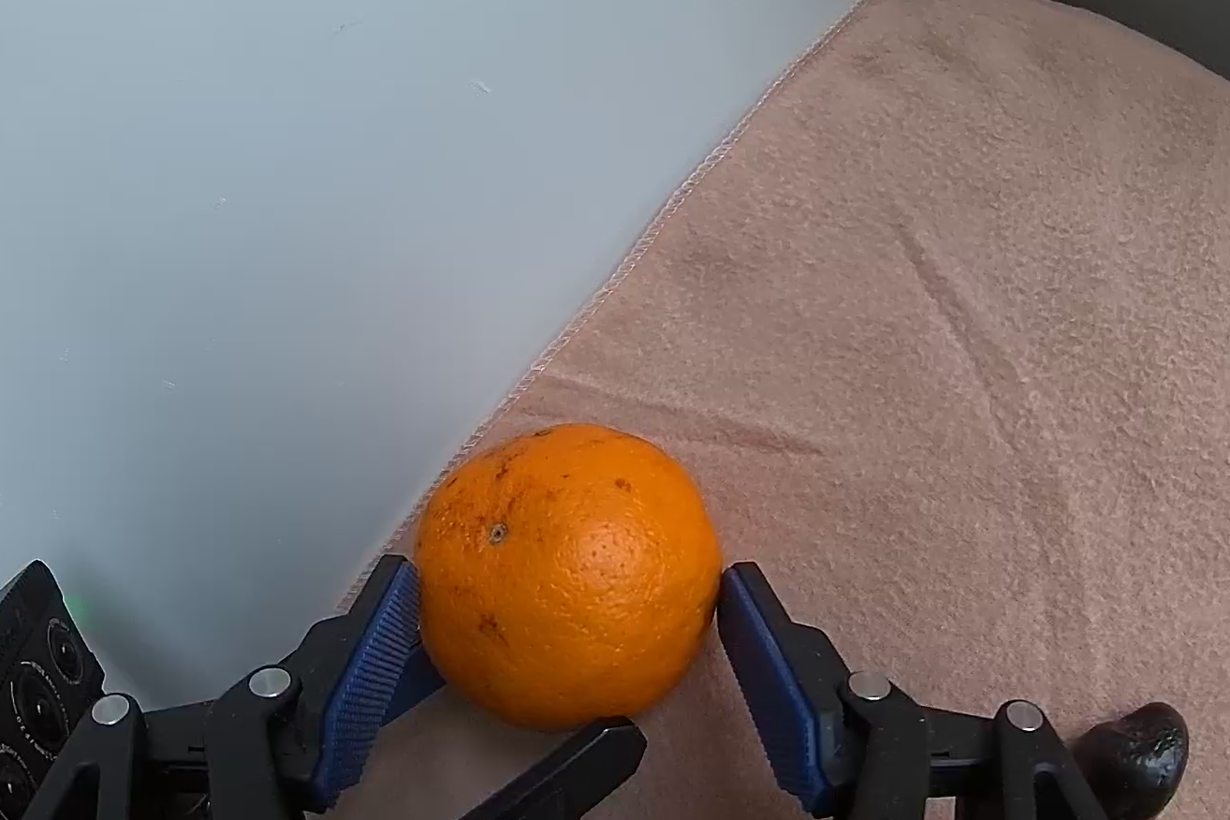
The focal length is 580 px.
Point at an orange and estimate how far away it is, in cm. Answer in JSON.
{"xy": [566, 556], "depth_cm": 10.1}
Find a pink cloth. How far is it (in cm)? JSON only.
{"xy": [967, 336], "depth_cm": 10.6}
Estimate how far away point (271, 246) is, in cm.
10.6
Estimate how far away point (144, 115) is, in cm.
7.5
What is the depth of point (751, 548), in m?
0.124
